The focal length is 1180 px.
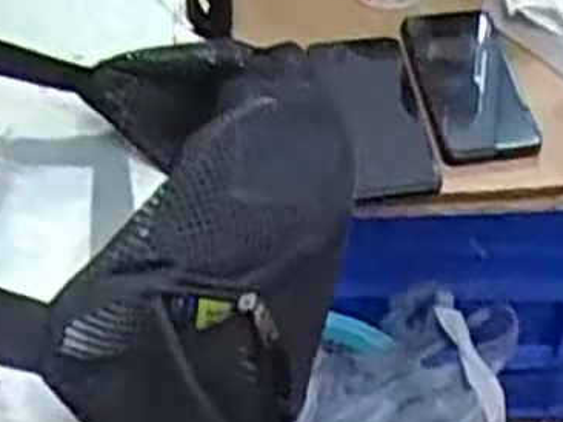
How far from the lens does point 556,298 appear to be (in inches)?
40.32

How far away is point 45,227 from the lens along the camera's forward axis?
0.507 metres

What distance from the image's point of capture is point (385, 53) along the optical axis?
37.28 inches

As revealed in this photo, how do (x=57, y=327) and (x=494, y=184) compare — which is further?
(x=494, y=184)

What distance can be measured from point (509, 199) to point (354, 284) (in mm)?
205

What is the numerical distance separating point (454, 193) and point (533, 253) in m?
0.174

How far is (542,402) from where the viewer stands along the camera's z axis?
119.9 cm

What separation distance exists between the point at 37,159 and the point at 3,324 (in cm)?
15.9

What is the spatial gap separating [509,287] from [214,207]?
1.933 ft

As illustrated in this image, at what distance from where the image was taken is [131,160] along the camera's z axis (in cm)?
52.6

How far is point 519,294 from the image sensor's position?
1.019 meters

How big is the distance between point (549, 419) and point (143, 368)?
898 mm

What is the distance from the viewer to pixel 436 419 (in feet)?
3.223

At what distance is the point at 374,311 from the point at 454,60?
0.782 ft

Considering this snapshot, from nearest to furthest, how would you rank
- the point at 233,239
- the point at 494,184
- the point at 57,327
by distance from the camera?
the point at 57,327 → the point at 233,239 → the point at 494,184

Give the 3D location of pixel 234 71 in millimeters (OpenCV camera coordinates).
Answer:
(-21, -61, 517)

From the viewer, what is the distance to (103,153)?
0.527 metres

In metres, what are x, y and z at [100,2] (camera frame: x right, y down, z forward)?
(-0.089, -0.103, 0.585)

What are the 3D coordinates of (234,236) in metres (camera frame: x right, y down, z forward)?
(-0.018, 0.010, 0.470)

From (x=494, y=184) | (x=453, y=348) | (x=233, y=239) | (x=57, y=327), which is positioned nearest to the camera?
(x=57, y=327)

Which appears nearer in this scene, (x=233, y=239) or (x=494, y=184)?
(x=233, y=239)

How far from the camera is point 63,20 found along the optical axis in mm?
579

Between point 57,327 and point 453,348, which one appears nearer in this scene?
point 57,327
